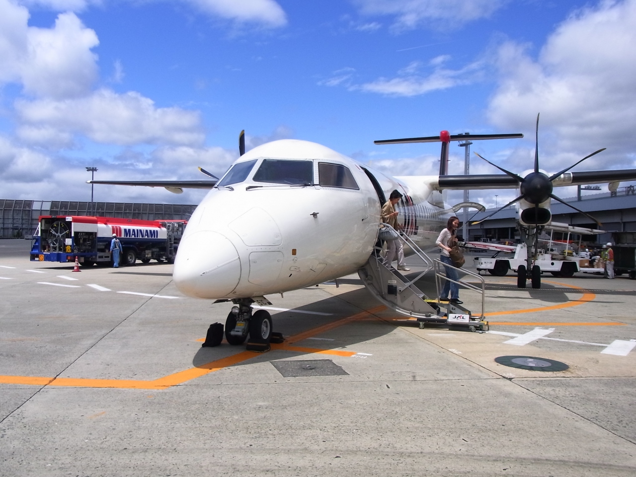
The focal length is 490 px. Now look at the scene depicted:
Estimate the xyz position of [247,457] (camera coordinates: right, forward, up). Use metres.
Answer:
(-0.51, 3.52, -1.58)

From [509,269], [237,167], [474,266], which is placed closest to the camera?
[237,167]

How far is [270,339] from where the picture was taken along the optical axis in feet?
23.6

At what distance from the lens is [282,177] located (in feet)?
23.6

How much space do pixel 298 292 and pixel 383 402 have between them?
32.8 feet

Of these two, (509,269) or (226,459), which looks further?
(509,269)

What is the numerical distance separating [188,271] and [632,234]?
115 ft

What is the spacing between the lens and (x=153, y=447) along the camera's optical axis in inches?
145

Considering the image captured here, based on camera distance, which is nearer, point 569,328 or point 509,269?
point 569,328

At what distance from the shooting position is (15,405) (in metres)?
4.61

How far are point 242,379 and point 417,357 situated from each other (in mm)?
2436

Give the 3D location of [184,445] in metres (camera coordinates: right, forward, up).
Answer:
(-1.02, 3.71, -1.58)

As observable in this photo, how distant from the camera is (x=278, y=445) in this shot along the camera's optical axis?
12.2 ft

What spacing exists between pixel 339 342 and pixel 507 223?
6716 centimetres

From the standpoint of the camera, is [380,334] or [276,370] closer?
[276,370]

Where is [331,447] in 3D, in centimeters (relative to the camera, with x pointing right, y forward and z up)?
(10, 370, -158)

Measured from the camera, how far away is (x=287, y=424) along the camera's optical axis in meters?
4.16

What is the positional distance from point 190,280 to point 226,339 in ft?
6.83

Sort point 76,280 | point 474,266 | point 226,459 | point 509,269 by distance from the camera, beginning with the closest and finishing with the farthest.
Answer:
point 226,459 < point 76,280 < point 509,269 < point 474,266

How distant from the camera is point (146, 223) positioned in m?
27.1

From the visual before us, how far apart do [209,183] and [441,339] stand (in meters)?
12.2

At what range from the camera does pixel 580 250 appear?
3064 cm

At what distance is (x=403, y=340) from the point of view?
25.3 feet
